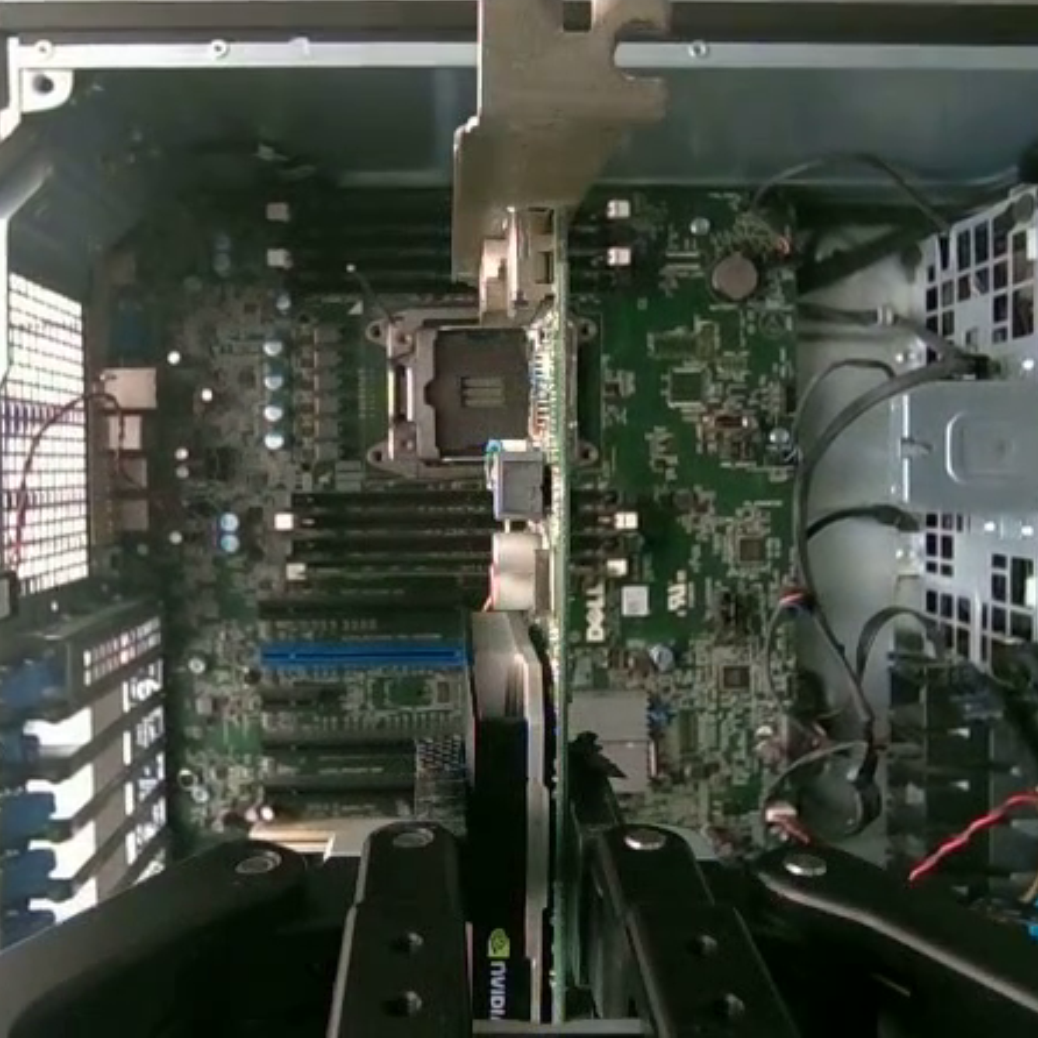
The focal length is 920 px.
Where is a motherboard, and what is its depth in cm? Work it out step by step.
Location: (315, 503)
Edge pixels: (119, 518), (787, 498)
Size in the image = √((787 − 119)² + (518 − 498)²) = 668 px
Physical size ≈ 29.6 cm
Distance = focal length × physical size ÷ size in the image = 920 × 29.6 ÷ 668 = 40.8 cm
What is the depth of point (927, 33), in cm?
26.5
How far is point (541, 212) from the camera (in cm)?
13.9
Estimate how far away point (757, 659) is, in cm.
41.7
